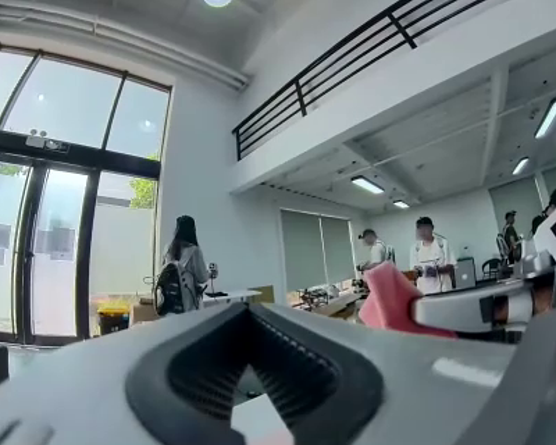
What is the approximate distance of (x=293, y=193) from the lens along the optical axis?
445.4cm

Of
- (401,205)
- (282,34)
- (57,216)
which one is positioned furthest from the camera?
(401,205)

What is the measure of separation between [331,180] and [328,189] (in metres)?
0.588

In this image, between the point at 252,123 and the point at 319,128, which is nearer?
the point at 319,128

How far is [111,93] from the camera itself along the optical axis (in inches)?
90.89

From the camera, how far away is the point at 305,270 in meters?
4.317

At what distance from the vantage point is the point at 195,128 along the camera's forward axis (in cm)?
305.8

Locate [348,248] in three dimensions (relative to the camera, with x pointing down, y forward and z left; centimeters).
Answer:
(69.0, 556.0, -185.8)

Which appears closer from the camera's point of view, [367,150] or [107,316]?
[107,316]

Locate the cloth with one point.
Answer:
[398,298]

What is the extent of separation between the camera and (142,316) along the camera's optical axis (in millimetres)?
1866

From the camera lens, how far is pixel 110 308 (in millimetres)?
1951

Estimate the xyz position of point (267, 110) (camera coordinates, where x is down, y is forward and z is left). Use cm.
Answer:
(-178.9, 308.2, 12.9)

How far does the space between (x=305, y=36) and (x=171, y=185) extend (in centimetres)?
305.7

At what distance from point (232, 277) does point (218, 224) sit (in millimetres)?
829

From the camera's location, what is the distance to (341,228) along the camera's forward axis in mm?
5491

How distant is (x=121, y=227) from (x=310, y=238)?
3606mm

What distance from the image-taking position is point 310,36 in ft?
8.089
